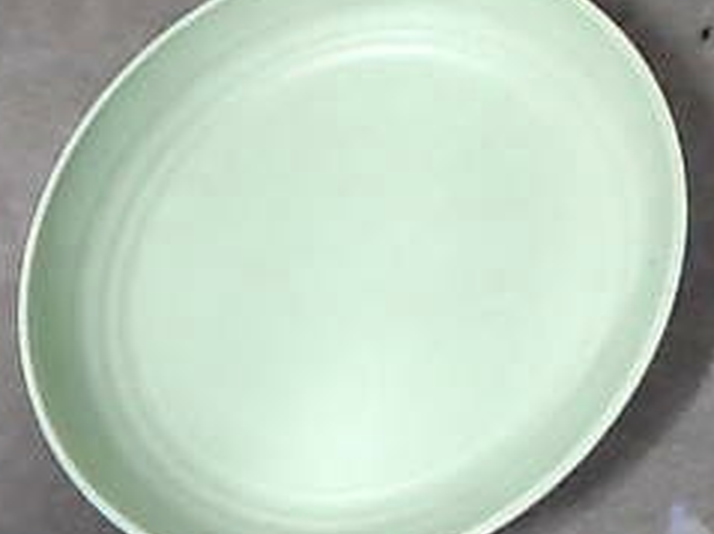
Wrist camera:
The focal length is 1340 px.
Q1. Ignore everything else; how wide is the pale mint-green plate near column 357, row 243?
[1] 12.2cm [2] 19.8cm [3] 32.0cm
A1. 2

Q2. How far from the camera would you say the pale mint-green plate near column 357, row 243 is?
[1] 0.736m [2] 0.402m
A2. 2

